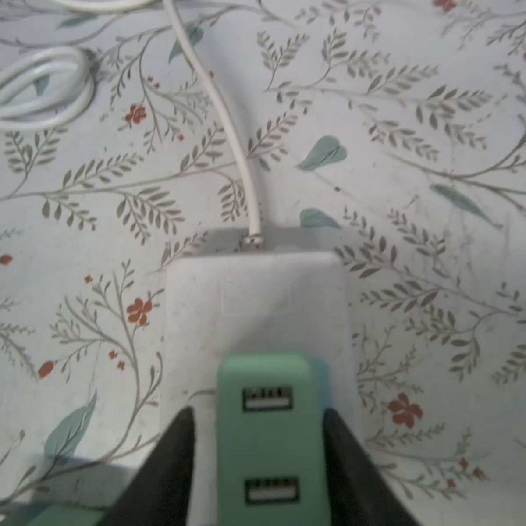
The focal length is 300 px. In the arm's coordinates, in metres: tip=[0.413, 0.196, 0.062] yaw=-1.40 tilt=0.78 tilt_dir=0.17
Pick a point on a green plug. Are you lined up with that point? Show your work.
Green plug: pixel (269, 455)
Going straight down, the gripper lands at: (254, 424)
Error right in the image ≈ 0.004 m
Error up in the image ≈ -0.001 m
Image right, in the arm's axes = (cos(yaw), sin(yaw)) = (cos(-1.40), sin(-1.40)) = (0.170, -0.985)
Image up, in the arm's axes = (-sin(yaw), cos(yaw)) = (0.985, 0.170)
Move = error right × image right + error up × image up = 0.004 × (0.170, -0.985) + (-0.001) × (0.985, 0.170) = (0.000, -0.004) m
Goal = tip + move = (0.413, 0.196) + (0.000, -0.004) = (0.413, 0.192) m
Length of the move = √(0.000² + (-0.004)²) = 0.004 m
Lined up (within 0.02 m)? 0.004 < 0.02, so yes
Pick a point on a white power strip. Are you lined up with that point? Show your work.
White power strip: pixel (253, 296)
Going straight down, the gripper lands at: (254, 424)
Error right in the image ≈ 0.000 m
Error up in the image ≈ 0.043 m
Image right, in the arm's axes = (cos(yaw), sin(yaw)) = (cos(-1.40), sin(-1.40)) = (0.170, -0.985)
Image up, in the arm's axes = (-sin(yaw), cos(yaw)) = (0.985, 0.170)
Move = error right × image right + error up × image up = 0.000 × (0.170, -0.985) + 0.043 × (0.985, 0.170) = (0.042, 0.007) m
Goal = tip + move = (0.413, 0.196) + (0.042, 0.007) = (0.455, 0.203) m
Length of the move = √(0.042² + 0.007²) = 0.043 m
Lined up (within 0.02 m)? 0.043 ≥ 0.02, so no
